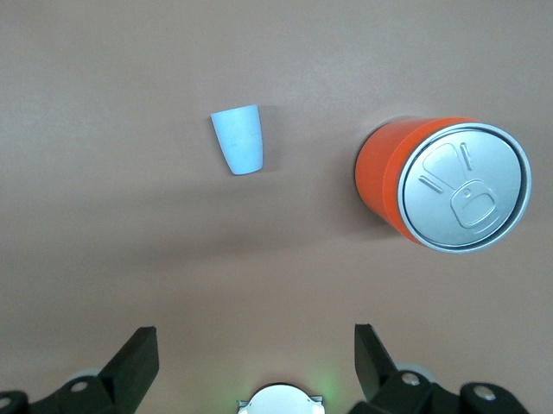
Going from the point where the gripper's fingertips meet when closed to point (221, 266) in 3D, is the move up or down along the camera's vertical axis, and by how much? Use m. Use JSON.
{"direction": "down", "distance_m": 0.056}

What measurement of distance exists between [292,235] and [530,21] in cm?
53.6

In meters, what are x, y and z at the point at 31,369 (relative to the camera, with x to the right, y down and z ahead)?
(-0.543, 0.355, 0.728)

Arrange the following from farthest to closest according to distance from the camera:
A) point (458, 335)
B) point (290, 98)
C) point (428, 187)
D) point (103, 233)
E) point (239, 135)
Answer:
point (458, 335), point (103, 233), point (290, 98), point (239, 135), point (428, 187)

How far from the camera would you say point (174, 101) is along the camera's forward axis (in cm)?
58.5

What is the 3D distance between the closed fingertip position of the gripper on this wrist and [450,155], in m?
0.346

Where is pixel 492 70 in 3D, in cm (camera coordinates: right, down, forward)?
(36.6, -23.6, 56.5)

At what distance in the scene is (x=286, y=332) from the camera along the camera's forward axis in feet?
2.286

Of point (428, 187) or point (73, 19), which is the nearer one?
point (428, 187)

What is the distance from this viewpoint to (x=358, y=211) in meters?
0.631

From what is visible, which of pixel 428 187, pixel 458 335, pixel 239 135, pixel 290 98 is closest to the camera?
pixel 428 187

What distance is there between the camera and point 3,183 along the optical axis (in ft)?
2.040

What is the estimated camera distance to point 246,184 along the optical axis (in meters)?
0.620

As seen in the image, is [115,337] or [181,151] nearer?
[181,151]

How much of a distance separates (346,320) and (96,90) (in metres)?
0.644

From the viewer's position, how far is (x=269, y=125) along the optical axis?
594 mm

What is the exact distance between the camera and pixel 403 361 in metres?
0.710

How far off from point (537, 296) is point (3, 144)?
42.07 inches

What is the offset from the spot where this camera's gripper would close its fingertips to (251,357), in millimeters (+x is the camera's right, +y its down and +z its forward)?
(-47, 260, 549)

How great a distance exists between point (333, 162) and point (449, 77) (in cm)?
24.3

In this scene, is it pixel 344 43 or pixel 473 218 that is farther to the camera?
pixel 344 43

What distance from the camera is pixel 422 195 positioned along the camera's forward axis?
0.414m

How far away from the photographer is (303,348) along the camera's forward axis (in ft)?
2.313

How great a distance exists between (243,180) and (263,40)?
0.798 feet

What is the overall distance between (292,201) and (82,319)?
0.507 metres

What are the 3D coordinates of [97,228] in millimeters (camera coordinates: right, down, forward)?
(-351, 40, 644)

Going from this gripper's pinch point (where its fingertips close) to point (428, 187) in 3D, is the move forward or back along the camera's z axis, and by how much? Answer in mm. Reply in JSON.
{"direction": "forward", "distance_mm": 248}
